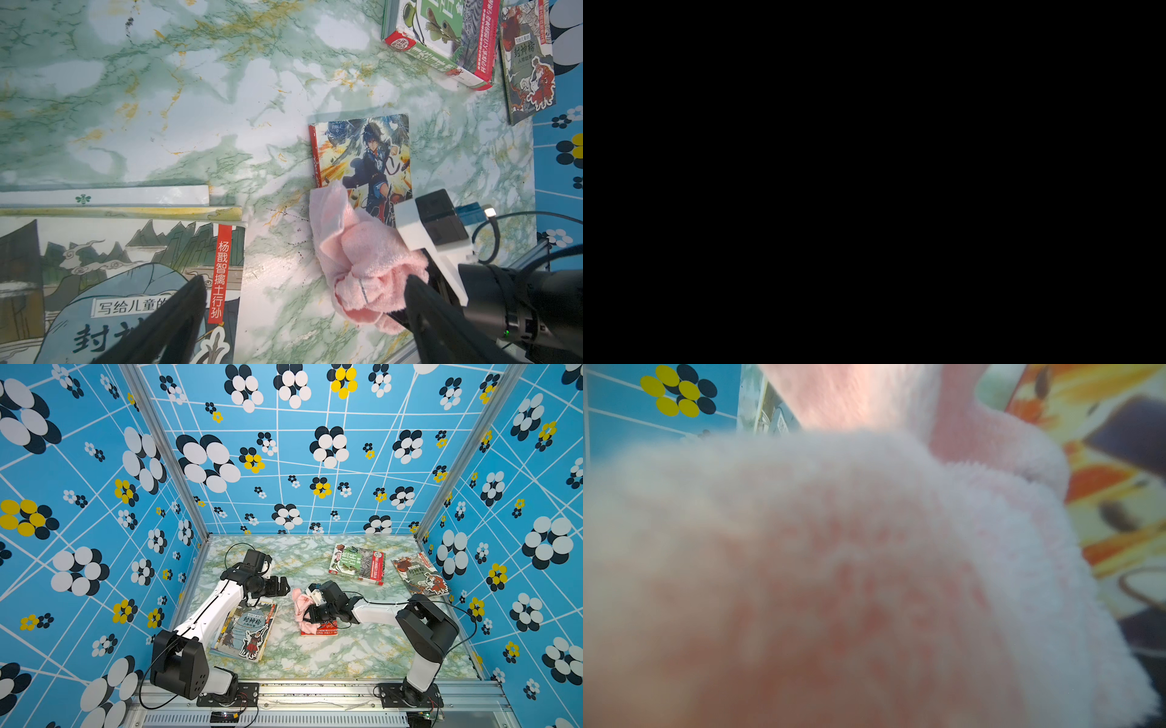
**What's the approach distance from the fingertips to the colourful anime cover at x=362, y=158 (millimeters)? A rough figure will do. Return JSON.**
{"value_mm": 189}

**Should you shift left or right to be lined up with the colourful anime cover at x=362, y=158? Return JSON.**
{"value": "right"}

